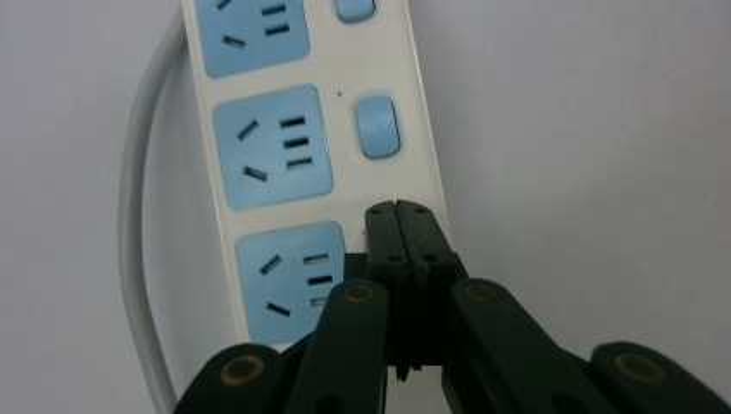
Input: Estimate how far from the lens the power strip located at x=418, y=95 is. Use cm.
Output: It's roughly 11.1 cm from the lens.
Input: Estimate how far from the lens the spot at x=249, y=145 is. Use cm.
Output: It's roughly 11.6 cm from the lens.
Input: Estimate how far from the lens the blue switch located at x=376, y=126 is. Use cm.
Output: It's roughly 11.0 cm from the lens.
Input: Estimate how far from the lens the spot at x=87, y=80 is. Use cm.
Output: It's roughly 15.5 cm from the lens.
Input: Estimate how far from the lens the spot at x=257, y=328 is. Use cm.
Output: It's roughly 11.4 cm from the lens.
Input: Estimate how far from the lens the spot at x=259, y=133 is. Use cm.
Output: It's roughly 11.5 cm from the lens.
